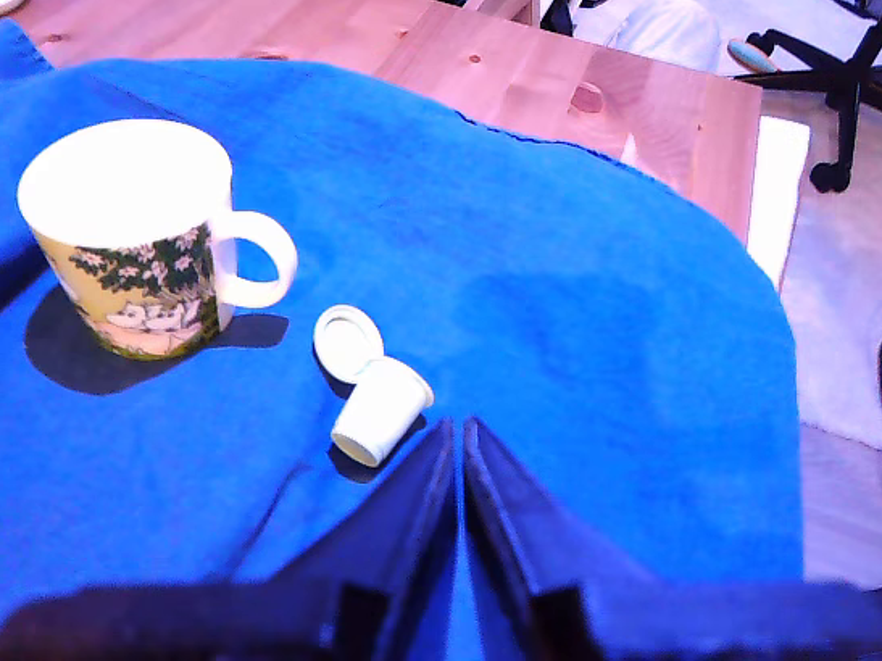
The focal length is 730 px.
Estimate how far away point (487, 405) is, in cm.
33.4
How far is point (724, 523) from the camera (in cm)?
29.4
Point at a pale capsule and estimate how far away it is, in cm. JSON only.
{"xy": [378, 415], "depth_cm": 30.0}
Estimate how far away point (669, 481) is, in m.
0.31
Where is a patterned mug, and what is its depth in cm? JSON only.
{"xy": [141, 242], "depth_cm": 27.8}
